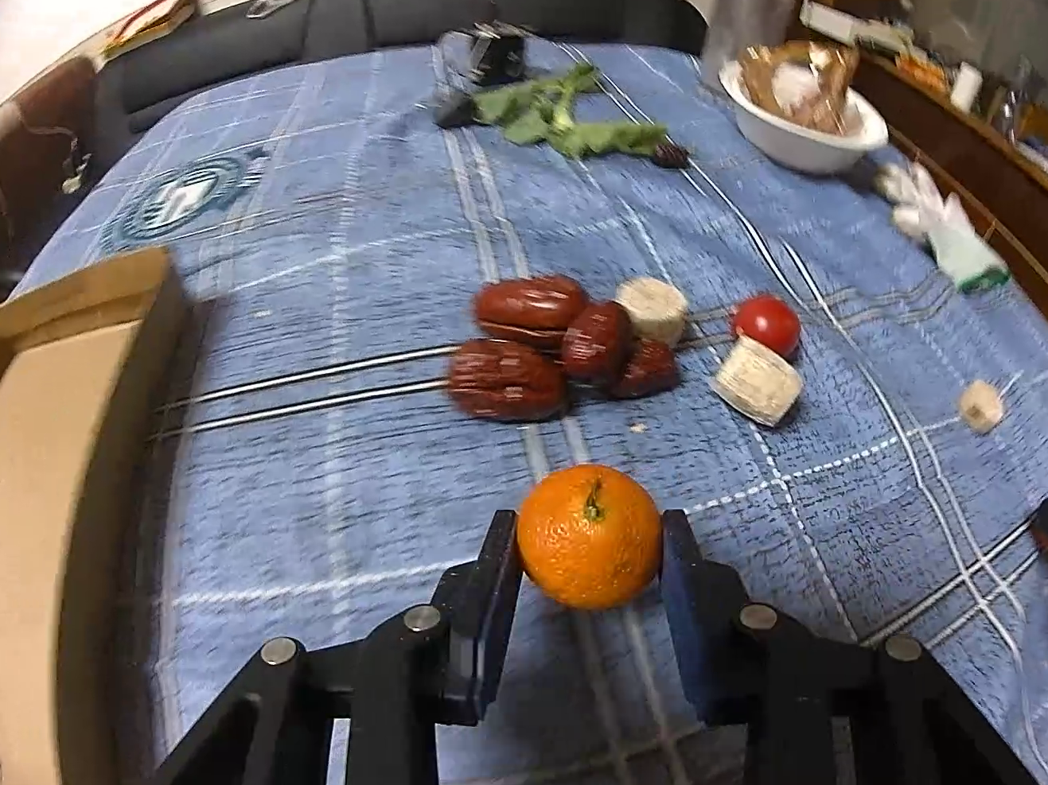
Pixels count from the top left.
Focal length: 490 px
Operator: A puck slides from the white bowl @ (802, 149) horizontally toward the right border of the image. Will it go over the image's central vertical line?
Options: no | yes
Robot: no
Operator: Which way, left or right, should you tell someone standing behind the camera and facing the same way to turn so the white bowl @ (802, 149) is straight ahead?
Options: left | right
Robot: right
